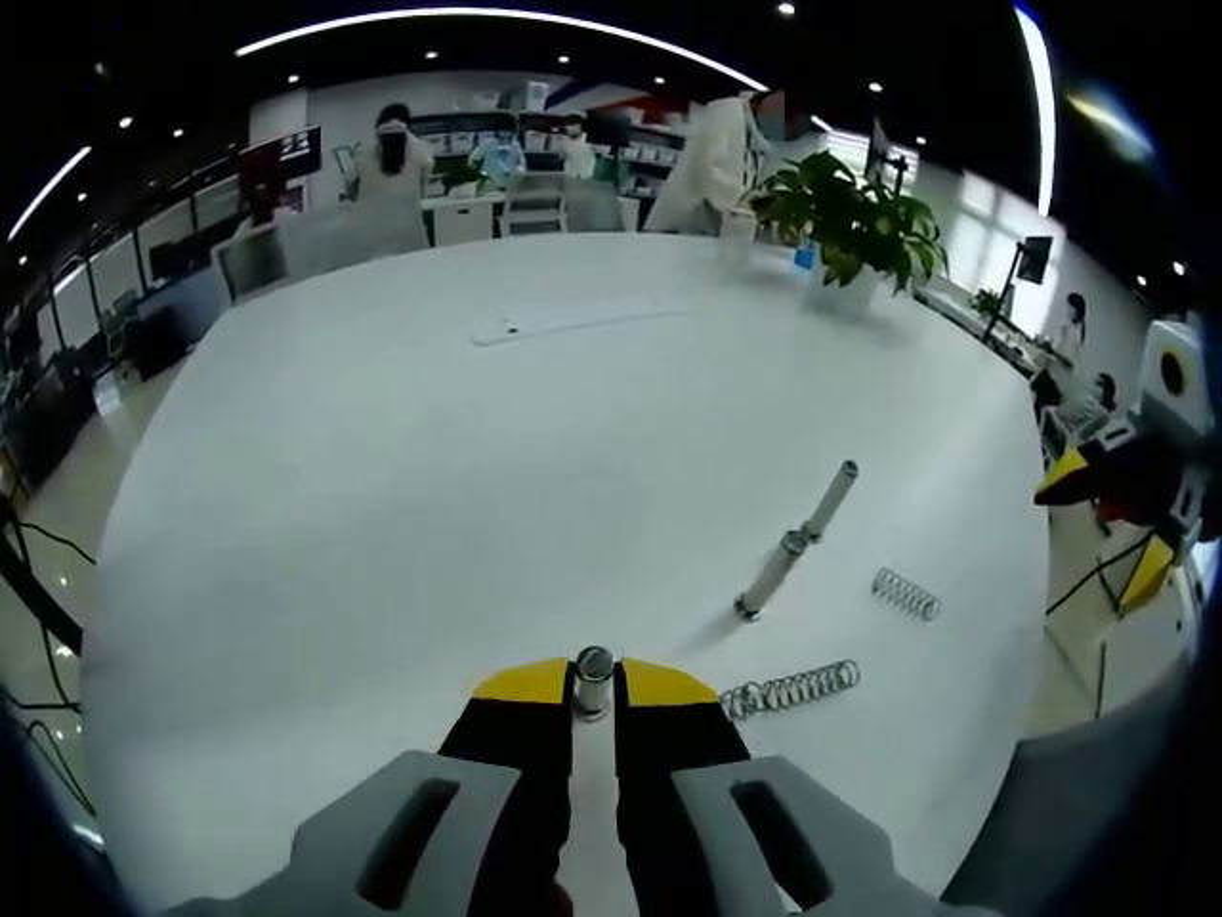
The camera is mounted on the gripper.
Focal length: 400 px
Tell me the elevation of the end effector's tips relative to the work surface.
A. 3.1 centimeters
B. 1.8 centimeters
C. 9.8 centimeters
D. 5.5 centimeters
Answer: D
